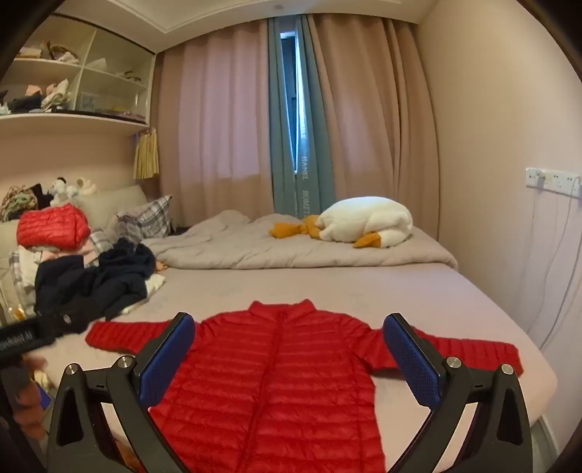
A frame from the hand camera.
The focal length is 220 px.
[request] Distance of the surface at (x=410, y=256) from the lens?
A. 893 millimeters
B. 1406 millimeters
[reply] A. 893 millimeters
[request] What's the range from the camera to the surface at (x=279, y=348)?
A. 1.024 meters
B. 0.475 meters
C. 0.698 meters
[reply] B. 0.475 meters
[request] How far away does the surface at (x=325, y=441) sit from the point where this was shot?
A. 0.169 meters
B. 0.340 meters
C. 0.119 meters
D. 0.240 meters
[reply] D. 0.240 meters
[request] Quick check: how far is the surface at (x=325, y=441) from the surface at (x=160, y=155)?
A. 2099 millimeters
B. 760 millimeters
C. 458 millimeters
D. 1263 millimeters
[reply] A. 2099 millimeters
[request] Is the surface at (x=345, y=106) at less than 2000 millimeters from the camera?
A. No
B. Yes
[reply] B. Yes
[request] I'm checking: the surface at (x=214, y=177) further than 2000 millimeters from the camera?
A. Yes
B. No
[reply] B. No
